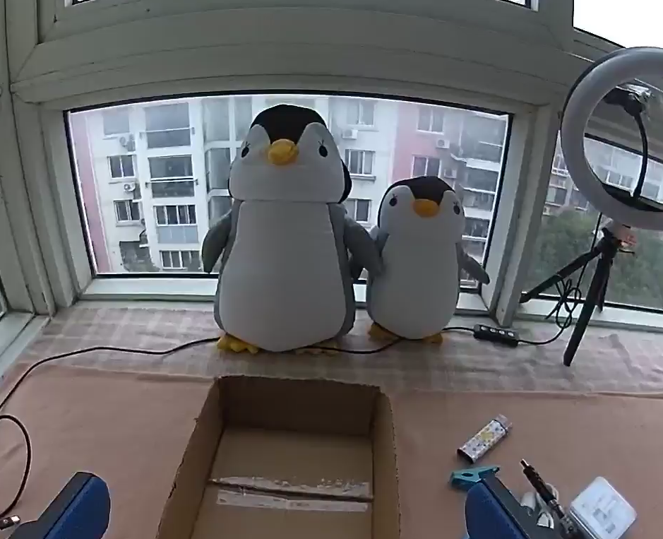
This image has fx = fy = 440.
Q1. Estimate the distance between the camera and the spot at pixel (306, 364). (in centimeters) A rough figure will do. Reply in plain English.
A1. 53 cm from the camera.

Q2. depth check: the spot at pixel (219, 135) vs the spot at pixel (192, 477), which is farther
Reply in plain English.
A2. My answer is the spot at pixel (219, 135).

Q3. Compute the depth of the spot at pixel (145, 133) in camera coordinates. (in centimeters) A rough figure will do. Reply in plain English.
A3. It's roughly 57 cm from the lens.

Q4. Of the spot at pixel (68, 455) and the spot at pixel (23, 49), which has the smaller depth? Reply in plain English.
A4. The spot at pixel (68, 455) is closer.

